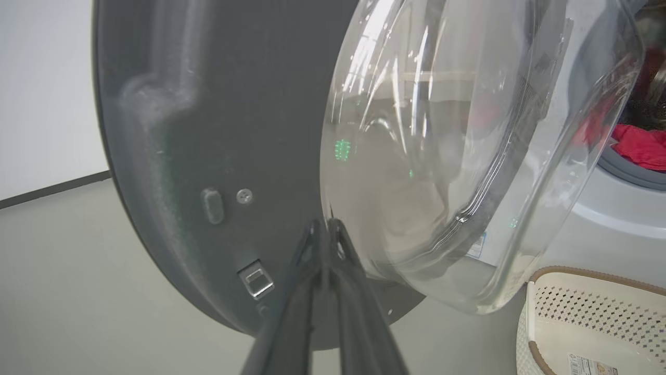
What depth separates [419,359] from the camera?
1.519 feet

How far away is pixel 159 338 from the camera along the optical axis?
48.9cm

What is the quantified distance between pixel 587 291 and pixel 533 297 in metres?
0.116

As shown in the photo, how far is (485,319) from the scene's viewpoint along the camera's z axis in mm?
500

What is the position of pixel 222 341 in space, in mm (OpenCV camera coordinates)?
(-212, 308, 485)

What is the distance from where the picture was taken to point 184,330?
496 mm

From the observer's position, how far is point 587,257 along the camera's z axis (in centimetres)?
44.9

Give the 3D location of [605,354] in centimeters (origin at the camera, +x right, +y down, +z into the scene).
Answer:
(47.5, 29.9, 40.7)

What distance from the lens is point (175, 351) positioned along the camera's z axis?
474 mm

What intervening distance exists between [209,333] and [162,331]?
0.327 feet

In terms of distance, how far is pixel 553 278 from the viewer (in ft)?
1.426

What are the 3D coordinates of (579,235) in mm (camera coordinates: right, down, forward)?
(439, 93, 436)

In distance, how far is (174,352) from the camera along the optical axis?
0.474 meters

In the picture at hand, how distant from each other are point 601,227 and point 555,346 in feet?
0.736

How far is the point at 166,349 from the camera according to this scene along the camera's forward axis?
1.564ft

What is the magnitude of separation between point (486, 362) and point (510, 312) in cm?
11.9
